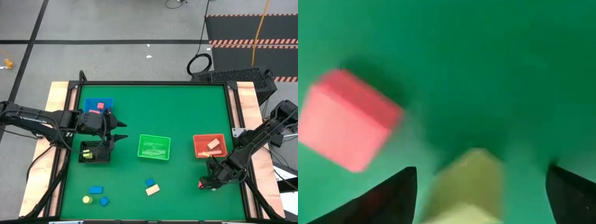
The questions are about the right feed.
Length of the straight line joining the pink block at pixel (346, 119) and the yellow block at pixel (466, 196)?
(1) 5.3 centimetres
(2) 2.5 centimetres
1
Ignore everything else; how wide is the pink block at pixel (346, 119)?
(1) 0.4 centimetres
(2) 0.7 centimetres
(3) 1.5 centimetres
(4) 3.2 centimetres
4
